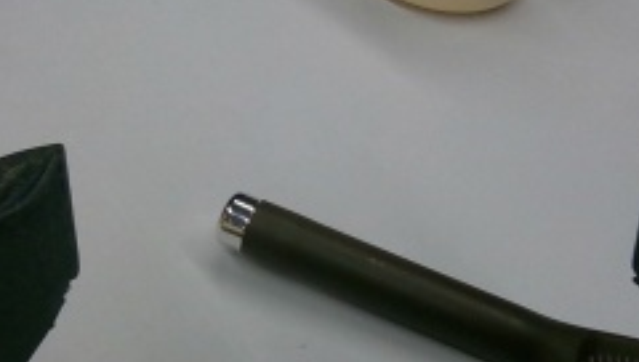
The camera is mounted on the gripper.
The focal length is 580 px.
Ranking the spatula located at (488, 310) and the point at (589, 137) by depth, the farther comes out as the point at (589, 137).
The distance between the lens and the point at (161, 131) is 234 millimeters.
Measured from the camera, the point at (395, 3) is 314 millimeters away.
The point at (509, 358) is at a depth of 175 millimeters.
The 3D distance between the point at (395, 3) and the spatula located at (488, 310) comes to 194 millimeters.
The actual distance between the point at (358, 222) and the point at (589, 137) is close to 119 millimeters.
